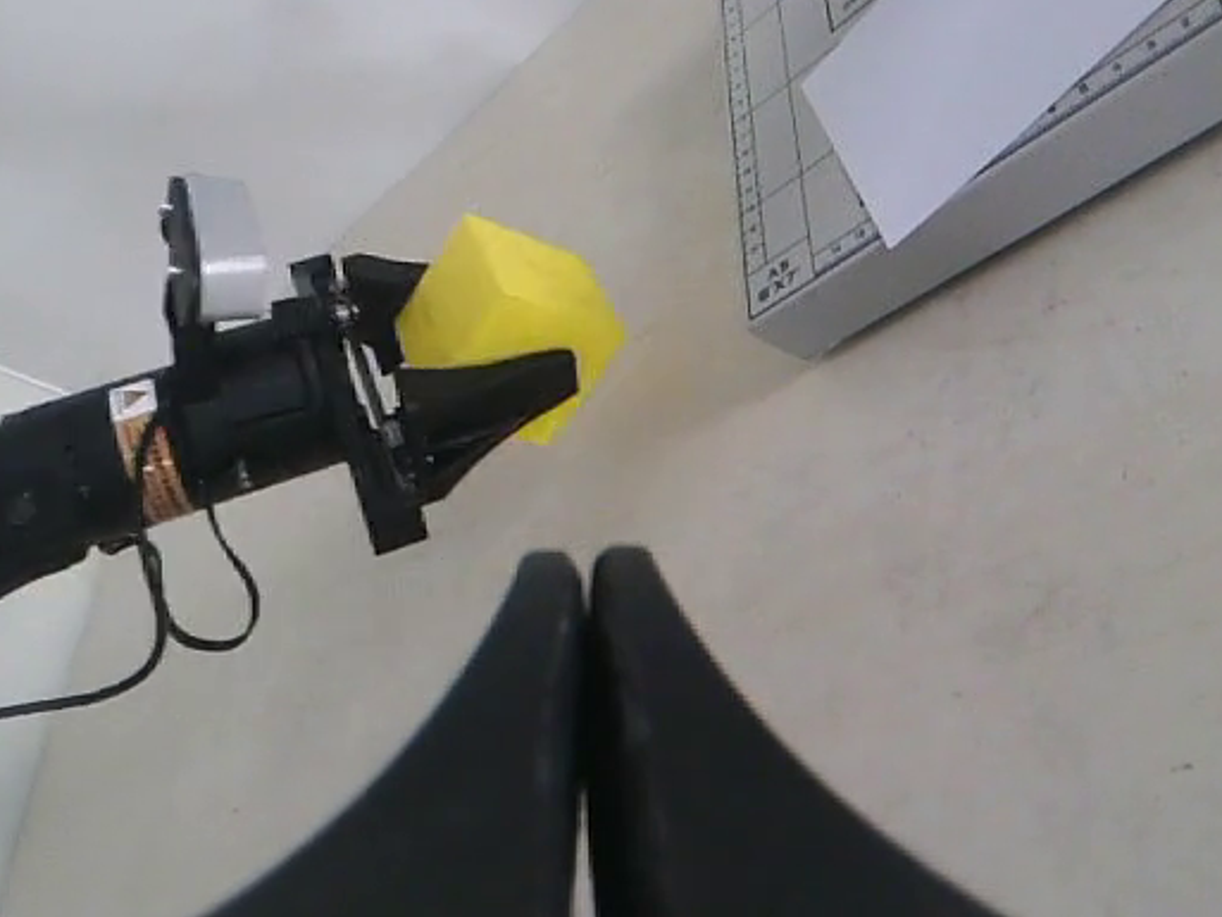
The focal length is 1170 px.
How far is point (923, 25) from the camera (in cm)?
40.3
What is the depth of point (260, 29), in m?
0.768
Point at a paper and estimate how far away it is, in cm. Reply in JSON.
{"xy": [1011, 10], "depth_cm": 37.2}
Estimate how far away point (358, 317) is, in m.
0.450
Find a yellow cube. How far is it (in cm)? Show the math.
Position in the image: (503, 296)
Edges: (429, 268), (599, 378)
Size in pixels = √((599 - 429)² + (378 - 268)²) = 202 px
Actual size ≈ 7.9 cm
Distance = focal length · actual size / size in pixels = 1170 · 7.9 / 202 = 45.8 cm
